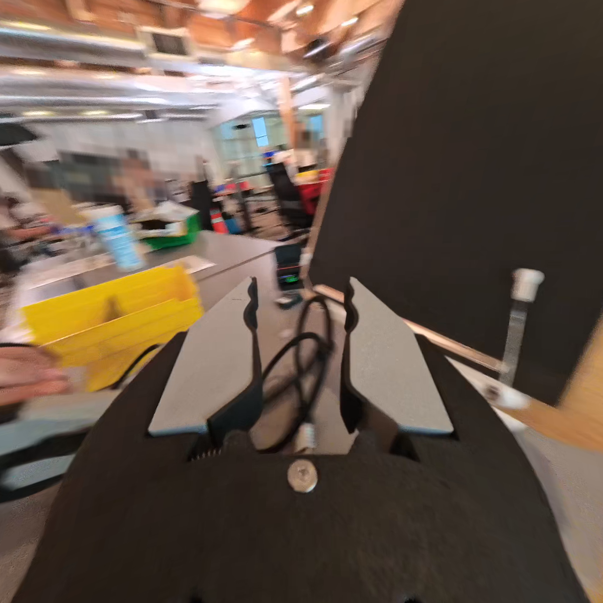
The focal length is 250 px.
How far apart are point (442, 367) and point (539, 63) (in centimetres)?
27.8

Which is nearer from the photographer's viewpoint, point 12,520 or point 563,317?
point 563,317

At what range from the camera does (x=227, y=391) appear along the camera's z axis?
7.1 cm

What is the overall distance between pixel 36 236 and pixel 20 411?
4.276m

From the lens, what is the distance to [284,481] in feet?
0.161

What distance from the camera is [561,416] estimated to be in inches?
6.48

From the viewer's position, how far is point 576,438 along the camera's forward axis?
0.159 metres

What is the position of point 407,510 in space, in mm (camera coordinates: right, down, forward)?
(19, 37, 45)

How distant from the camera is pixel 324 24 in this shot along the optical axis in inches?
182.01

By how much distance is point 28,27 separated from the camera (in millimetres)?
2823

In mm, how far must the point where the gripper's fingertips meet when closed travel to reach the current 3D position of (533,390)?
180

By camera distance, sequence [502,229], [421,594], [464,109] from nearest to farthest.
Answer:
[421,594] < [502,229] < [464,109]

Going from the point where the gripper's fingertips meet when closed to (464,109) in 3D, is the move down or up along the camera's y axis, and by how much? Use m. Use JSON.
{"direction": "up", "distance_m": 0.164}

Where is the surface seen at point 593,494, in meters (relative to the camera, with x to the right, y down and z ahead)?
(0.224, 0.149, 0.194)

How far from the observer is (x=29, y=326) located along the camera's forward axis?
1.484ft

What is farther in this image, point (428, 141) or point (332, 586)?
point (428, 141)

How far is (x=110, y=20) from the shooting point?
3653 millimetres

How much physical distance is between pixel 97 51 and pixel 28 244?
105.33 inches

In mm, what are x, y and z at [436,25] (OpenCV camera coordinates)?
(147, -300, 275)

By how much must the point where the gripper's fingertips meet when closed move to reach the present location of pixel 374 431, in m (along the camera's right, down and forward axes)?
(0.020, 0.048, -0.086)

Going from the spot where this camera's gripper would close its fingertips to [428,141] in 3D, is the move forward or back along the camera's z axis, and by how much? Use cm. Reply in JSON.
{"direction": "forward", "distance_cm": 10.2}

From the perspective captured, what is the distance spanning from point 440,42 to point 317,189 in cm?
246.8

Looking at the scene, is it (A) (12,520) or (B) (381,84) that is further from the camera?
(B) (381,84)

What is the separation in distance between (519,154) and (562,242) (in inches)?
3.09

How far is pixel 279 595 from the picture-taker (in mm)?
37

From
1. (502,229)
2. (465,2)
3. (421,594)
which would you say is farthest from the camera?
(465,2)

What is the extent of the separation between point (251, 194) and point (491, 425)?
5237mm
